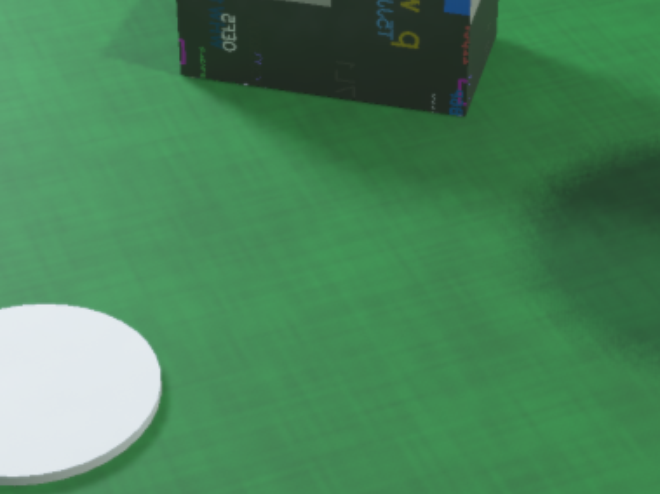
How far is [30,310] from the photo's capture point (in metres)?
0.686

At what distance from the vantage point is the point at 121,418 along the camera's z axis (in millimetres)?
642

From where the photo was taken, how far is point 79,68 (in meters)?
0.819

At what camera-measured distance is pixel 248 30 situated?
0.791m

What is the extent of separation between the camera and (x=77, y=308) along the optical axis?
0.687 m

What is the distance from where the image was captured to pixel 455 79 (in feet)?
2.556

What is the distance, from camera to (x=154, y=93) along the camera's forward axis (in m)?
0.804
